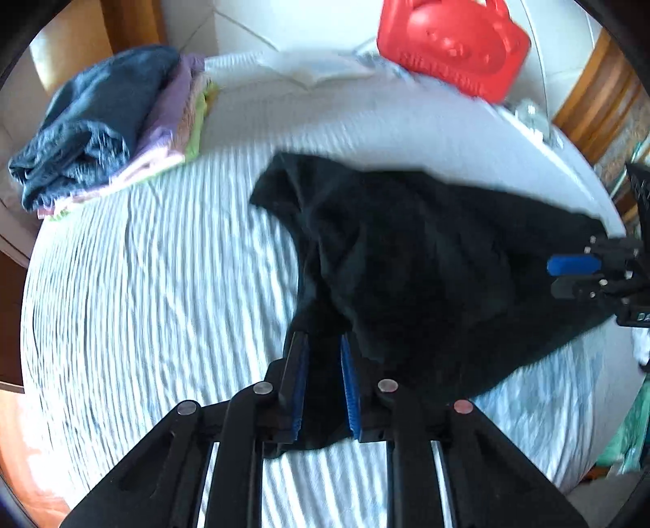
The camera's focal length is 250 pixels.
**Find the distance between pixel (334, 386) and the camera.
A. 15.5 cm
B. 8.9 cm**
A

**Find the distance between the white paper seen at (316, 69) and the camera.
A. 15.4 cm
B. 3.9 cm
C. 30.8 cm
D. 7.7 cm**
C

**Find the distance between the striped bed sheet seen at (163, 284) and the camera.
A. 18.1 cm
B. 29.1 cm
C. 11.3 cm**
A

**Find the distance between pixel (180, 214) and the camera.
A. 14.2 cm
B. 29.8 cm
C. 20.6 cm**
C

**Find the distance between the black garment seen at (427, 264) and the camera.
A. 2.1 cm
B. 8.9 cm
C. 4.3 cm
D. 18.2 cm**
D

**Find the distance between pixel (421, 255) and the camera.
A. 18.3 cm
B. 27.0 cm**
A

